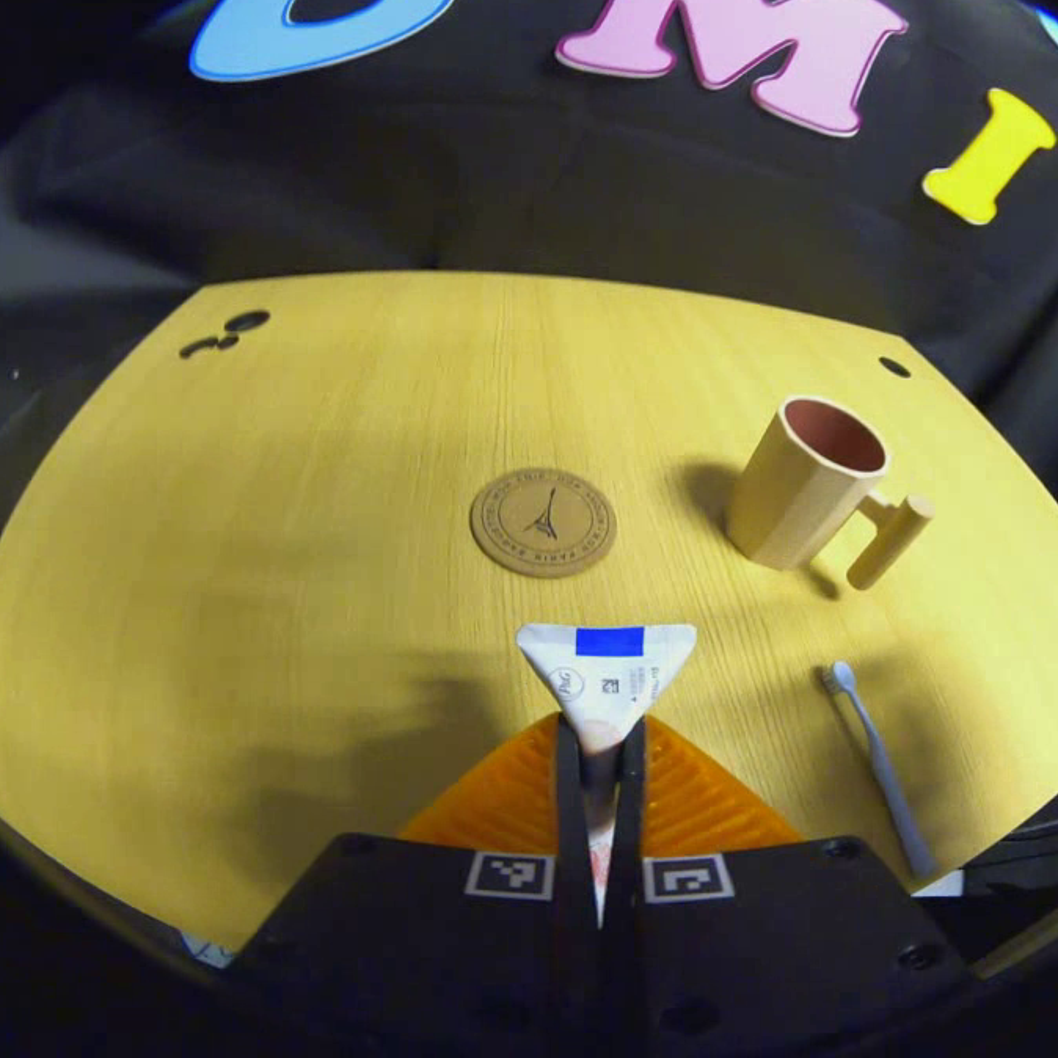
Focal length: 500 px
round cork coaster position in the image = (543,523)
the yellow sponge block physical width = Not found.
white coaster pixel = Not in frame.
